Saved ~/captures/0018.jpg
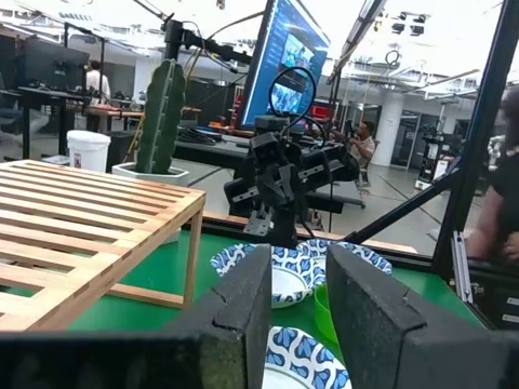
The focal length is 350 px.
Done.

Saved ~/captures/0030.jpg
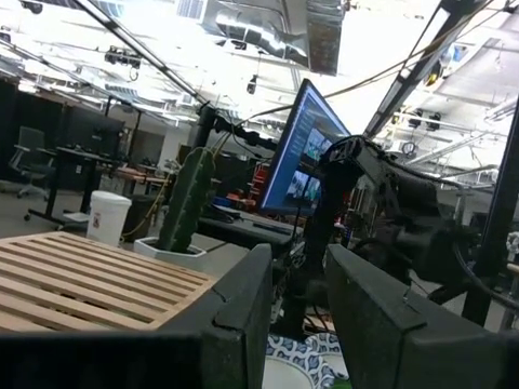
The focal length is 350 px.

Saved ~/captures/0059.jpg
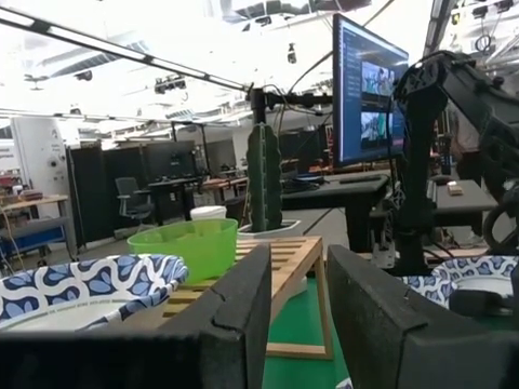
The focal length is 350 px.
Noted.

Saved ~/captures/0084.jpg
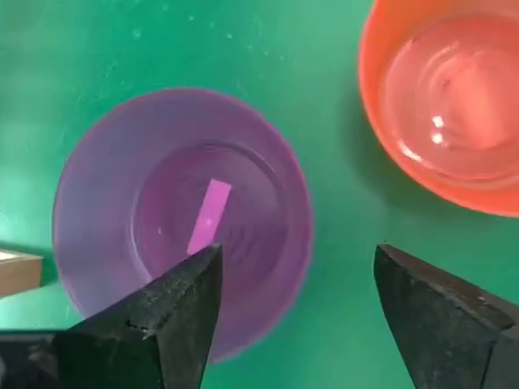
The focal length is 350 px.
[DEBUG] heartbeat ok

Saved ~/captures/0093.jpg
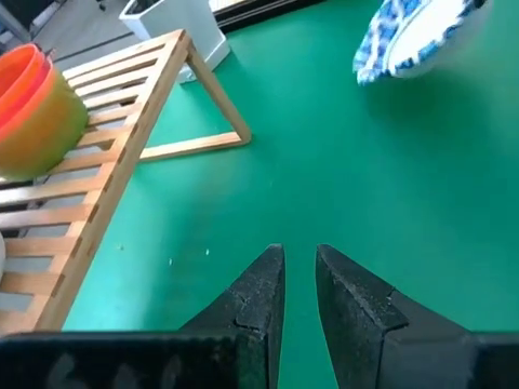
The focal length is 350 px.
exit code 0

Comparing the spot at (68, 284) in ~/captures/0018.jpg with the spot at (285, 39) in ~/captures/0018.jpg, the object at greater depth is the spot at (285, 39) in ~/captures/0018.jpg.
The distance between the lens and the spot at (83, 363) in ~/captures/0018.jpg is 0.036 meters.
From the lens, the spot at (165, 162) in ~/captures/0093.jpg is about 0.554 meters away.
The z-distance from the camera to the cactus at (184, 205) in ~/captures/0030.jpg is 0.706 meters.
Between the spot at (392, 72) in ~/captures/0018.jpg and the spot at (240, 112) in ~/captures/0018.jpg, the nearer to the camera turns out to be the spot at (240, 112) in ~/captures/0018.jpg.
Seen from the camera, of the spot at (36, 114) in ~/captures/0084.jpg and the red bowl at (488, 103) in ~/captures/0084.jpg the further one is the spot at (36, 114) in ~/captures/0084.jpg.
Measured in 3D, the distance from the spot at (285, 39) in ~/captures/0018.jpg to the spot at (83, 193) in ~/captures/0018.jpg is 0.941 meters.
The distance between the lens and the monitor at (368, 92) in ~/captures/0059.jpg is 1.158 meters.
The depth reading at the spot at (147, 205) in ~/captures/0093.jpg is 0.512 meters.
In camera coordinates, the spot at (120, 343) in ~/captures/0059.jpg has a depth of 0.036 meters.
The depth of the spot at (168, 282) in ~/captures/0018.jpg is 0.560 meters.
